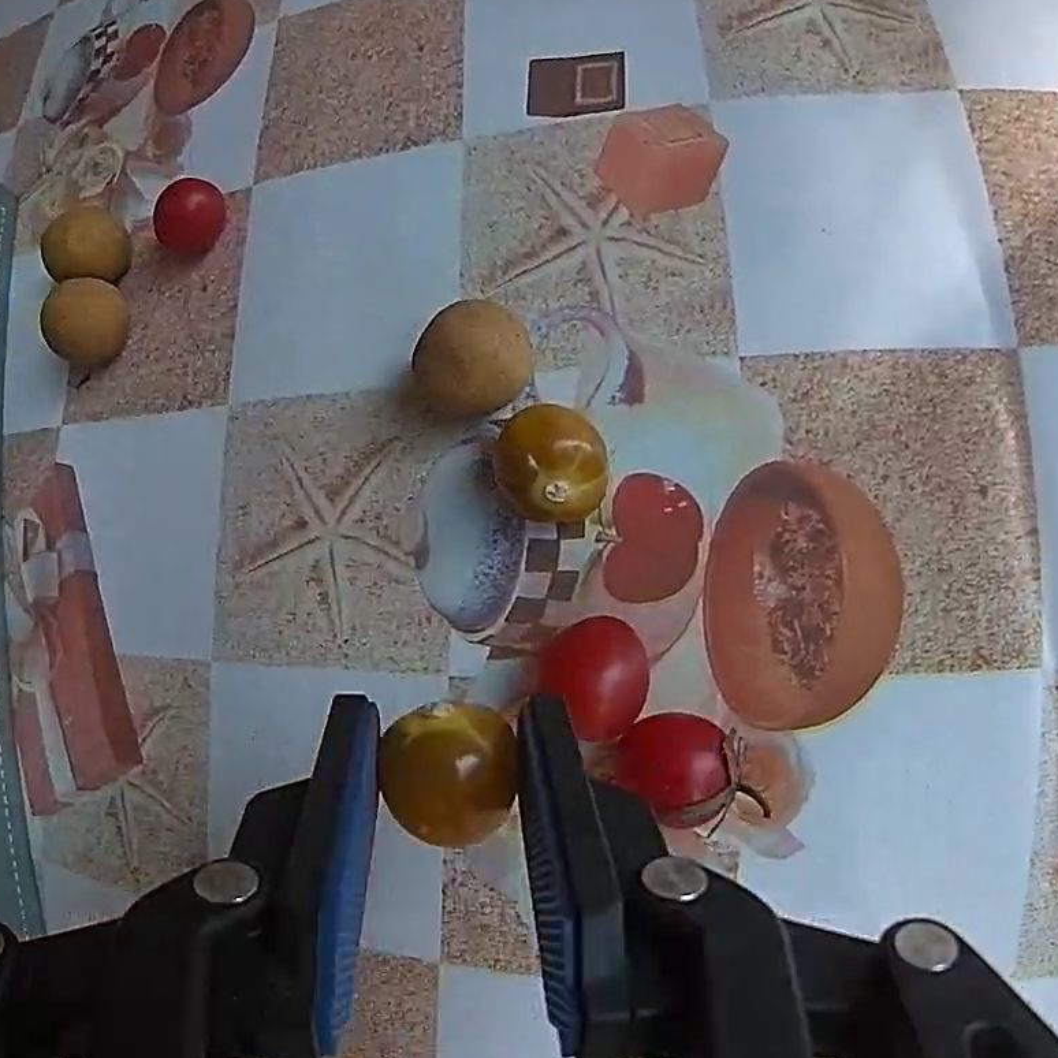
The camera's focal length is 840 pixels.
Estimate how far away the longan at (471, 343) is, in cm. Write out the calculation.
True span ≈ 2.6 cm
Endpoints: (471, 298), (471, 420)
Span in pixels = 420 - 298 = 122 px
Distance from the camera = focal length × true span / span in pixels = 840 × 2.6 / 122 = 17.9 cm
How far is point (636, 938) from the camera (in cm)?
6.9
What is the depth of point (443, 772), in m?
0.114
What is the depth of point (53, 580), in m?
0.228
